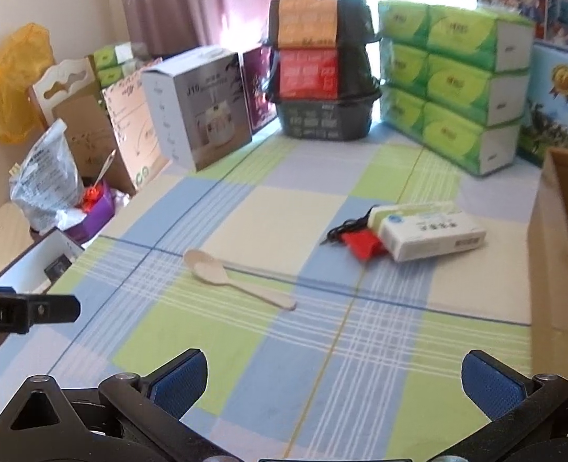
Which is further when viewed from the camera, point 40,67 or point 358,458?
point 40,67

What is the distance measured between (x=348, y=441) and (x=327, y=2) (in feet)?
1.932

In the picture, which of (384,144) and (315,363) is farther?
(384,144)

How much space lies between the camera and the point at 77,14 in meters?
1.603

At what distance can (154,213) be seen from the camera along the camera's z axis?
0.589 m

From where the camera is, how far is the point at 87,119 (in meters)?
1.148

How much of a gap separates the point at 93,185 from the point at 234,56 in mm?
845

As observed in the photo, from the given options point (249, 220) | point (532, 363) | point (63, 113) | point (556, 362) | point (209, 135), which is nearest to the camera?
point (556, 362)

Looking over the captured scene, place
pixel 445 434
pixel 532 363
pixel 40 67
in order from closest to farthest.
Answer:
pixel 445 434 → pixel 532 363 → pixel 40 67

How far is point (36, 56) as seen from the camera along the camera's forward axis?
123.5 cm

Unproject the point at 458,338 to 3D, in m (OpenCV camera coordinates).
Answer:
(0.164, 0.101, 0.335)

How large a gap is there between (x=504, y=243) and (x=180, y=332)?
390 mm

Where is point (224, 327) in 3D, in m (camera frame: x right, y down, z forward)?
(-0.063, 0.099, 0.396)

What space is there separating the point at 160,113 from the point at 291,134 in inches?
9.55

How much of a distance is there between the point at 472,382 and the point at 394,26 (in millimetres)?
622

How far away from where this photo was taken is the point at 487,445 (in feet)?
0.182

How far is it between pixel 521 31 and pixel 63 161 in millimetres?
1256

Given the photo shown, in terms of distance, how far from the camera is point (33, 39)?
47.67 inches

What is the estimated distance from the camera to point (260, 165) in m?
0.655

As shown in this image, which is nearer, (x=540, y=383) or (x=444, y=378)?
(x=540, y=383)

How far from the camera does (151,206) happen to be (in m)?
0.608

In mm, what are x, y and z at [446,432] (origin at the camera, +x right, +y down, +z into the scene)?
(127, 162, 265)

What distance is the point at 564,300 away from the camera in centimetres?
22.6
